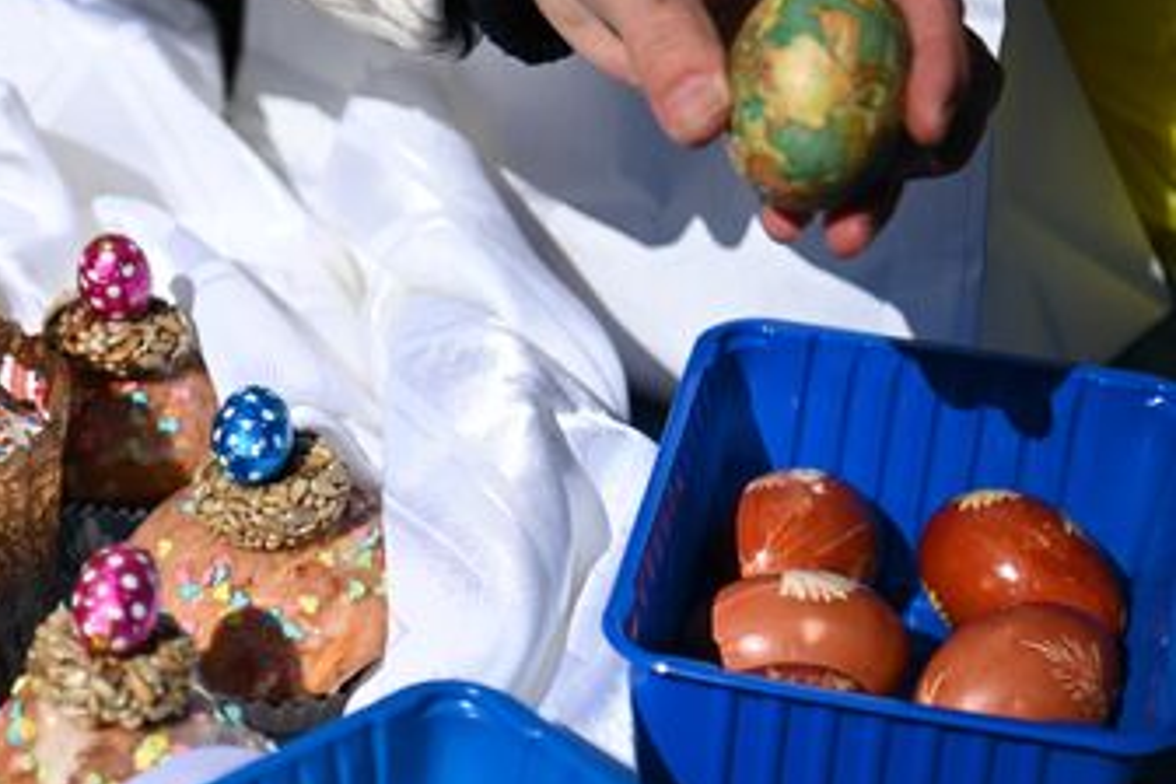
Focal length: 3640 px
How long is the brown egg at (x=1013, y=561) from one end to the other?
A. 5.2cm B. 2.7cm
A
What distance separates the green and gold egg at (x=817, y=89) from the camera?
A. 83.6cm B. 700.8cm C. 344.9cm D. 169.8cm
A
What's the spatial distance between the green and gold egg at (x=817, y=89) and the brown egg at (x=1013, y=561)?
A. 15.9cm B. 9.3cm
A
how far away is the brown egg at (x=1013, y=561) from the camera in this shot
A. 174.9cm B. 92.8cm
B
